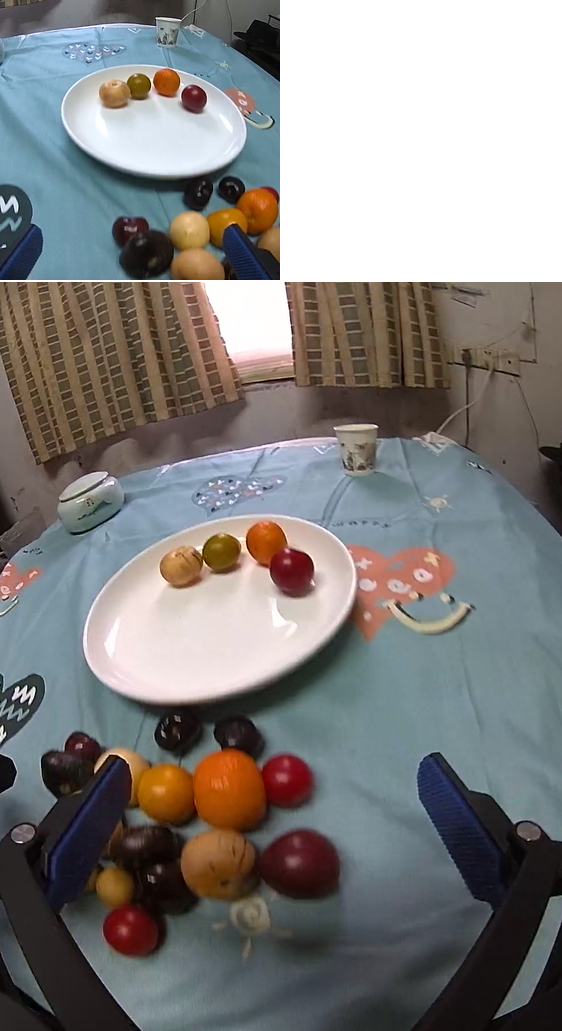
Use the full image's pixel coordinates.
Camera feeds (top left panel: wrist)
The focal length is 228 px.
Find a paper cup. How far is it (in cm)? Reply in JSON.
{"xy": [168, 32], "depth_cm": 53.5}
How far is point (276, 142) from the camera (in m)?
0.314
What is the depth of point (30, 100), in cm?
34.8
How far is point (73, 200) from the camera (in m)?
0.225
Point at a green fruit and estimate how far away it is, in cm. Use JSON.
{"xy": [138, 85], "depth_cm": 33.3}
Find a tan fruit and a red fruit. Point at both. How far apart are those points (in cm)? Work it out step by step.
Tan fruit: pixel (114, 94), depth: about 31.2 cm
Red fruit: pixel (194, 98), depth: about 32.1 cm
Offset in the image plane: about 11.7 cm
Depth offset = 32.1 - 31.2 = 0.9 cm
Total distance = sqrt(offset in the image plane^2 + depth offset^2) = sqrt(11.7^2 + 0.9^2) = 11.7 cm
